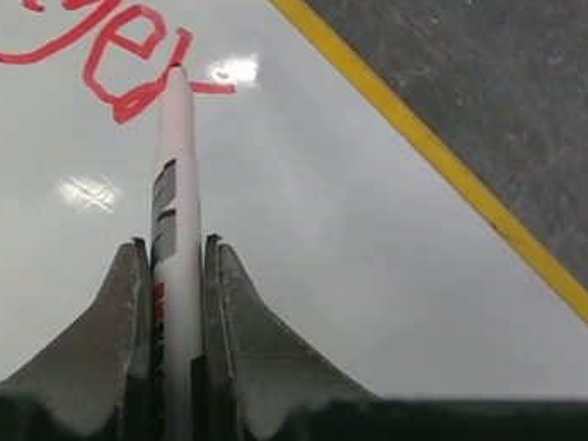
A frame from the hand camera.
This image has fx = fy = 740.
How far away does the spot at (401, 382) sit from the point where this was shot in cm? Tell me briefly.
Somewhere near 24.7 centimeters.
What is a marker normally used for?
It is normally used for writing or drawing on a surface.
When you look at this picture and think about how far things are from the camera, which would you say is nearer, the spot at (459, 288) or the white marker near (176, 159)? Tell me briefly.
Going with the white marker near (176, 159).
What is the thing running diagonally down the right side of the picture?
It is a yellow strip along the edge of the white surface.
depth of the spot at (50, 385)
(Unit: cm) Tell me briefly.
About 7.4 centimeters from the camera.
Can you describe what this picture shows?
A gripper holds a mostly white marker with its tip at some red handwriting on a shiny white surface, which has a yellow edge beside a dark grey area.
